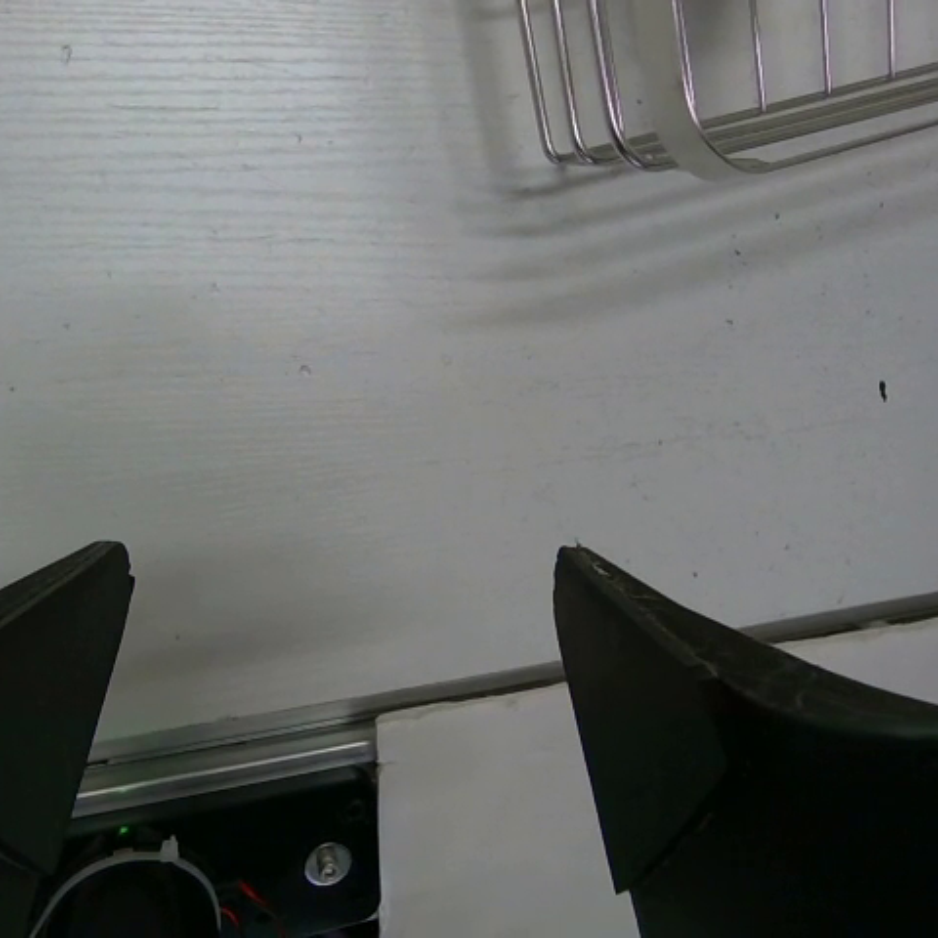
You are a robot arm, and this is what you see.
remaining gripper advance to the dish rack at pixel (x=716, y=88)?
0.223 m

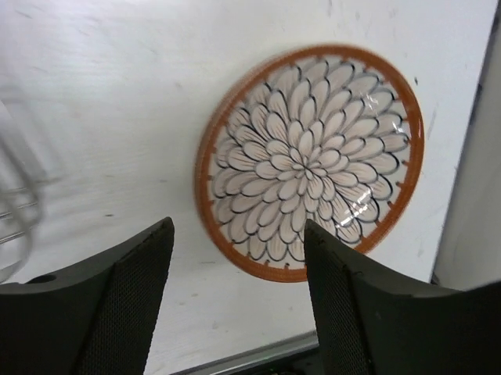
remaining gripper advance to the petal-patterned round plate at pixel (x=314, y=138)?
0.128 m

